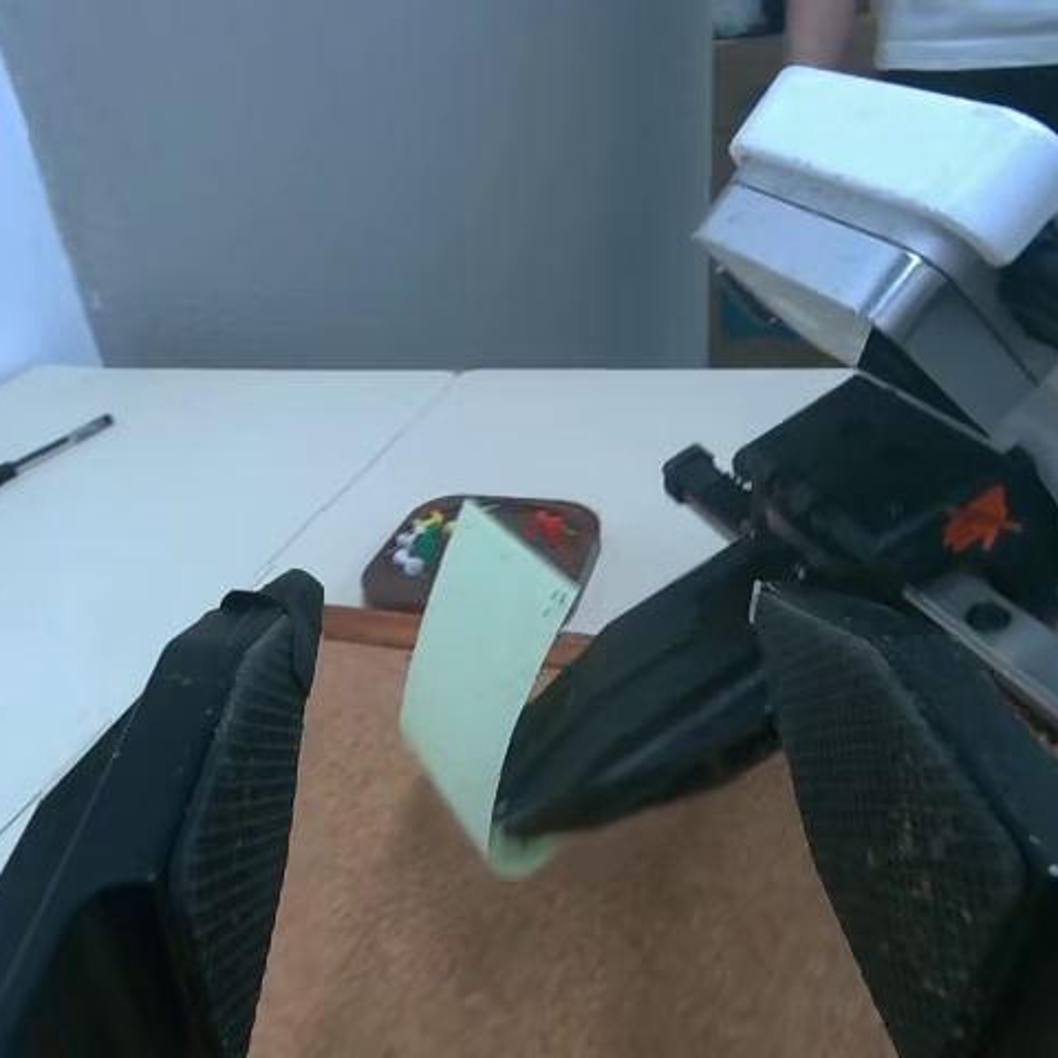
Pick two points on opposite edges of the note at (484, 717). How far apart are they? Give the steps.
Real size ≈ 5.5 cm
Edges: (473, 839), (502, 525)
Size in pixels = √((502 - 473)² + (839 - 525)²) = 315 px
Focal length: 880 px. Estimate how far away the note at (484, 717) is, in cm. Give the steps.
Depth = focal length × real size / size in pixels = 880 × 5.5 / 315 = 15.4 cm
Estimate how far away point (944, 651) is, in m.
0.077
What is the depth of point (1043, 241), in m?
0.094
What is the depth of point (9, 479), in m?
0.531
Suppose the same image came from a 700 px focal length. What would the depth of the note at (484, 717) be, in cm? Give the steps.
Depth = focal length × real size / size in pixels = 700 × 5.5 / 315 = 12.2 cm
